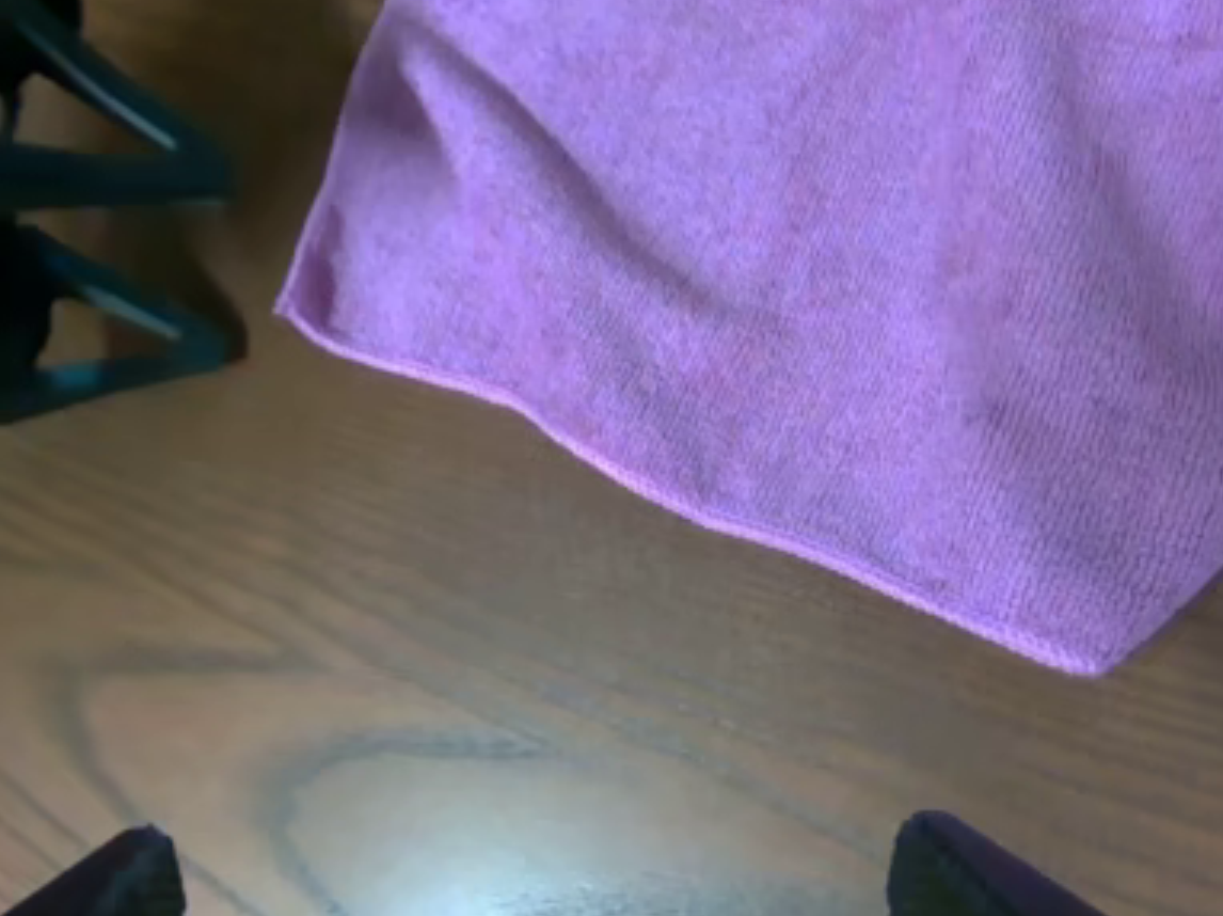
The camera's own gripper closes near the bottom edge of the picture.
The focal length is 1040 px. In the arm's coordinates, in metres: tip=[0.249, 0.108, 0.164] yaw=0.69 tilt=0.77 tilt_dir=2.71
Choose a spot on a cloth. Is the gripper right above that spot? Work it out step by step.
Cloth: at (898, 232)
Where the gripper would land: (799, 831)
Offset right in the picture ≈ 0.035 m
Offset up in the picture ≈ 0.151 m
Picture right, in the arm's axes = (cos(yaw), sin(yaw)) = (cos(0.69), sin(0.69)) = (0.771, 0.637)
Picture up, in the arm's axes = (-sin(yaw), cos(yaw)) = (-0.637, 0.771)
Move = offset right × picture right + offset up × picture up = 0.035 × (0.771, 0.637) + 0.151 × (-0.637, 0.771) = (-0.069, 0.139) m
New position = tip + move = (0.249, 0.108) + (-0.069, 0.139) = (0.180, 0.247) m
Distance to move = √((-0.069)² + 0.139²) = 0.155 m
Lined up (within 0.02 m)? 0.155 ≥ 0.02, so no
